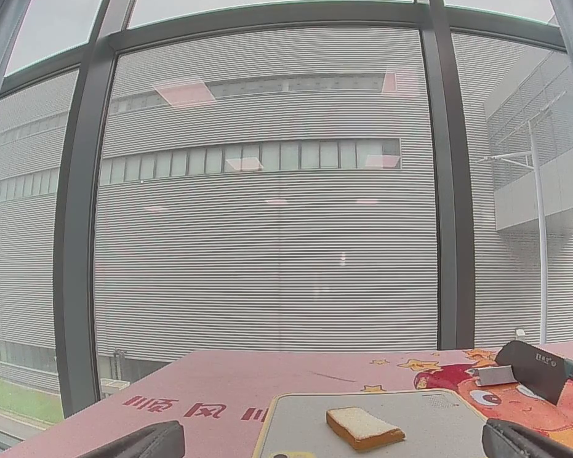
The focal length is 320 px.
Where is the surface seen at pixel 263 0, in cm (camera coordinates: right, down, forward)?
(-11.9, -101.1, 129.1)

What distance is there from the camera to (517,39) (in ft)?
3.51

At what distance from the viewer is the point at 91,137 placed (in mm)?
1299

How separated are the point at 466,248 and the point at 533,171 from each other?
442 millimetres

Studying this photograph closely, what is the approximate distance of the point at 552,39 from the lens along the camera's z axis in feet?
3.38

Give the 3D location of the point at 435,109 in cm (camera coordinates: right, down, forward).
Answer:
(52.9, -44.9, 108.2)

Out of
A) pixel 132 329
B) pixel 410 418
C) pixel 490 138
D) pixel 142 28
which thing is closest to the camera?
pixel 410 418

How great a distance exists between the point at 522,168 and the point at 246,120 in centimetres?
104.3

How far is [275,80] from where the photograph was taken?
1229mm

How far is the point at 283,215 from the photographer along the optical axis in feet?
3.77

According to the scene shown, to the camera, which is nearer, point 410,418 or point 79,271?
point 410,418

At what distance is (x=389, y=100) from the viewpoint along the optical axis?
1.14 meters

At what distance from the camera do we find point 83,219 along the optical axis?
125.0 centimetres

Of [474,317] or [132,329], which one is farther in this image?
[132,329]

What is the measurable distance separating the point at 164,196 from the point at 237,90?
0.50 metres

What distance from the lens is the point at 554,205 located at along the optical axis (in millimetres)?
956

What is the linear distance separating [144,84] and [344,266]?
115.5cm

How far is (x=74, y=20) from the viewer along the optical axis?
1457mm

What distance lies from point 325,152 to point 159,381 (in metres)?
0.92

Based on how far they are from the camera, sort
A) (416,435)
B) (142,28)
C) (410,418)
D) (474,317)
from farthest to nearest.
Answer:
(142,28) > (474,317) > (410,418) > (416,435)

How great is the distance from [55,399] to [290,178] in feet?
4.67

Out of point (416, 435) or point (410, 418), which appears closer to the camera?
point (416, 435)

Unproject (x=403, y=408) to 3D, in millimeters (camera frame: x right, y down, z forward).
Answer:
(145, 224, 350)
